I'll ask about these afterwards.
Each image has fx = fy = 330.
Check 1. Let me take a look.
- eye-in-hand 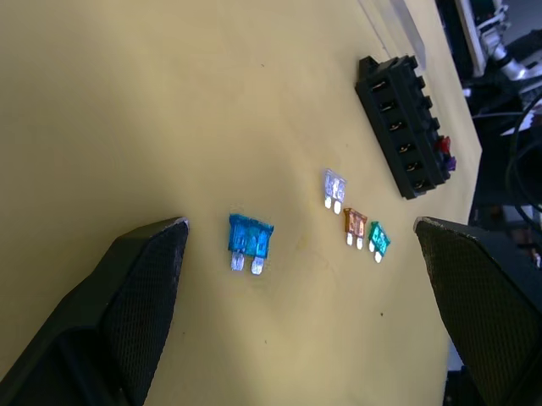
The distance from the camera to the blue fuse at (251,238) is 0.113 m.
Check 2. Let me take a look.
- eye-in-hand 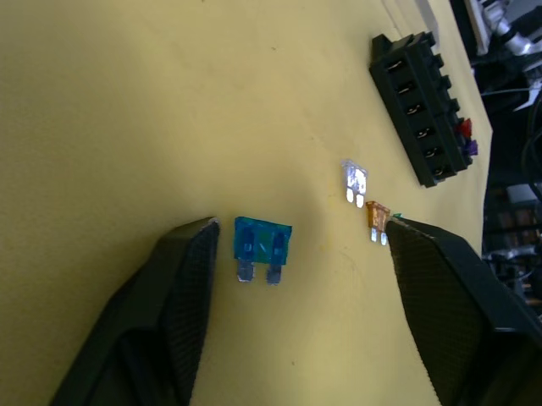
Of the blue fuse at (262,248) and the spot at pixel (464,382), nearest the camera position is the spot at pixel (464,382).
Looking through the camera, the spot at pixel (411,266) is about 0.082 m away.
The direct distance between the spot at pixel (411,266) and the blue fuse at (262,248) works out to 0.040 m.
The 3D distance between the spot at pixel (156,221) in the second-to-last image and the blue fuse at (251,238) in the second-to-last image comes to 0.034 m.
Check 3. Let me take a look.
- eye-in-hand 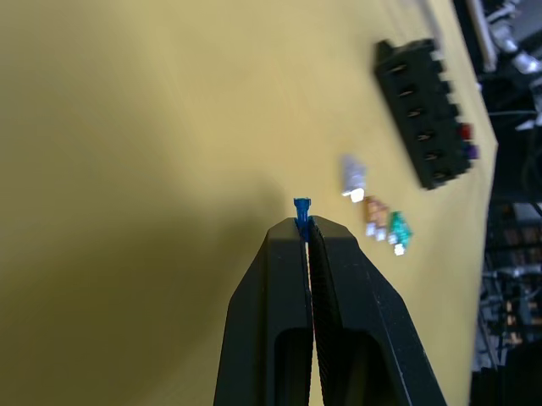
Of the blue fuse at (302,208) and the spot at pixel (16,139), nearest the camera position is the spot at pixel (16,139).
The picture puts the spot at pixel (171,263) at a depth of 0.082 m.
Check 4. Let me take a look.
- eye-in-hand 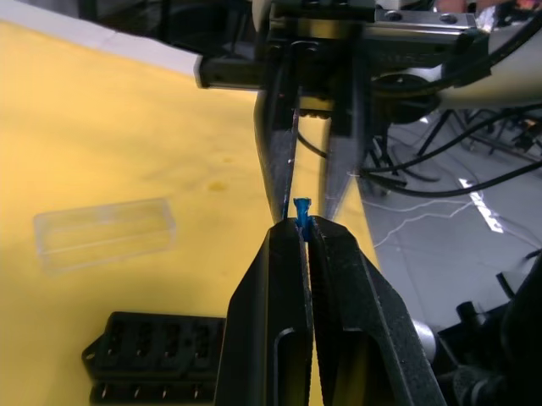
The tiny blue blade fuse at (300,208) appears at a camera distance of 0.096 m.
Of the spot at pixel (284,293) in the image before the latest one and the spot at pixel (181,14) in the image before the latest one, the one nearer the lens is the spot at pixel (284,293) in the image before the latest one.
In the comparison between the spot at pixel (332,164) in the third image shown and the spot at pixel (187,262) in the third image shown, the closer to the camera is the spot at pixel (187,262) in the third image shown.
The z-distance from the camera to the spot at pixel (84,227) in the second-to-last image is 0.070 m.
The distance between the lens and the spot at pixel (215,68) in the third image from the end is 0.107 m.
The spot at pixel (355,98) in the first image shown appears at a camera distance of 0.220 m.
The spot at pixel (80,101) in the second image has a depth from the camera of 0.076 m.
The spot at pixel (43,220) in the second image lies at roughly 0.067 m from the camera.
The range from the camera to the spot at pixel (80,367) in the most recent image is 0.184 m.
